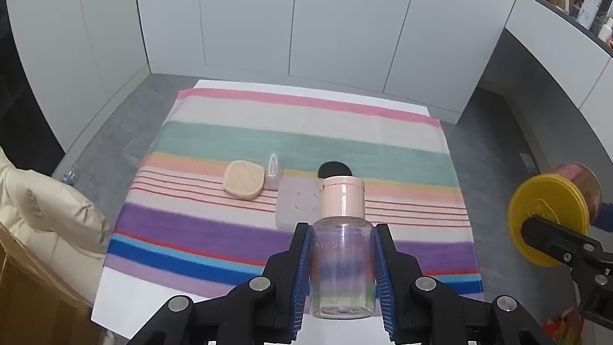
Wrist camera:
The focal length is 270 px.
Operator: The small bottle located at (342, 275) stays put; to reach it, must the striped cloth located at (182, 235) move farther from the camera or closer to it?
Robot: Closer
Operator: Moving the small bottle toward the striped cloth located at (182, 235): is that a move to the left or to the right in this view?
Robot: Left
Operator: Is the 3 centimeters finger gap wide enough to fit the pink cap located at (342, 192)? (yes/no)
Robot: Yes
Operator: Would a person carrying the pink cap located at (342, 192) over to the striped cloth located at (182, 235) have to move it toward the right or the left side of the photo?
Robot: Left
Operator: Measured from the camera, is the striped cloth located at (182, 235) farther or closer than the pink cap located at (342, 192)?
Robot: Farther
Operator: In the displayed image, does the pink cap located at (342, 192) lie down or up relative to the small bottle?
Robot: Up
